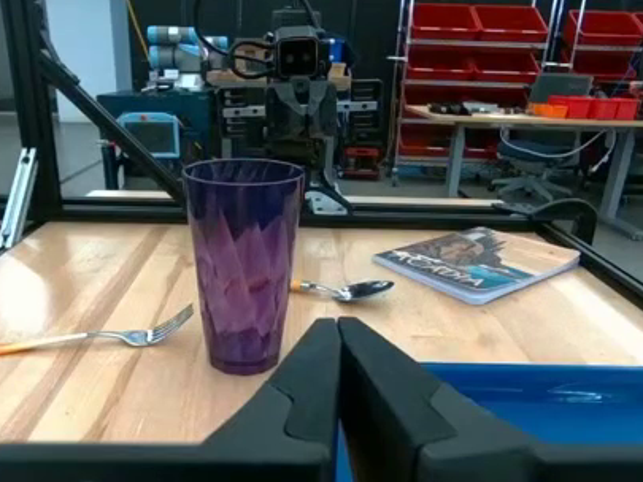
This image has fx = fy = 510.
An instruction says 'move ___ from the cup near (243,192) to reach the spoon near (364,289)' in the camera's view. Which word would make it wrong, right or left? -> left
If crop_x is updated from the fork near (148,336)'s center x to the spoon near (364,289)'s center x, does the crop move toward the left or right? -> right
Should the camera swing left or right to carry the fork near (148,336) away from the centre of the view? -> right
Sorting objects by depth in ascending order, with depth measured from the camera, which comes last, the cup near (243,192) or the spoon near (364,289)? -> the spoon
